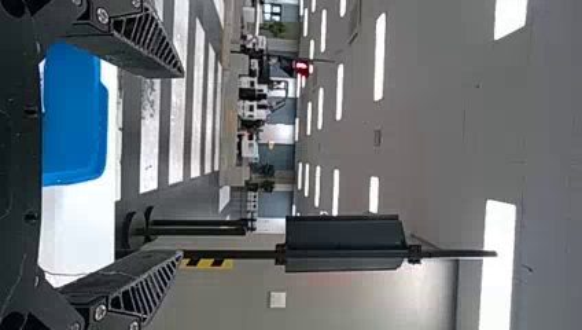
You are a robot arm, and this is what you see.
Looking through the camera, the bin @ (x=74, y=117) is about 0.36 m away.
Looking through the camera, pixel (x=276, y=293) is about 2.32 m away.
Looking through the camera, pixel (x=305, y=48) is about 10.41 m away.
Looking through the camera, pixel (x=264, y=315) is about 2.30 m away.
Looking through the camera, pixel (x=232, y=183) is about 6.83 m away.
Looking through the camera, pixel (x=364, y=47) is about 5.01 m away.
